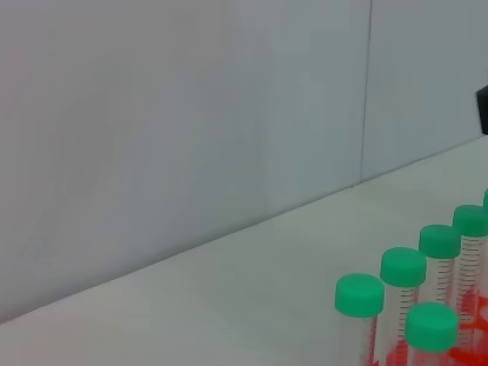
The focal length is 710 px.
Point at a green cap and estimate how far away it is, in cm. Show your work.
Position in the image: (360, 292)
Edge pixels: (335, 295), (383, 295)
Size in the image = 383 - 335 = 48 px
Physical size ≈ 2.0 cm
Depth = focal length * physical size / size in the image = 710 * 2.0 / 48 = 29.6 cm
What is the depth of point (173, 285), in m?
0.54
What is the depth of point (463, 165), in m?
0.82
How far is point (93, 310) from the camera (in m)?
0.50
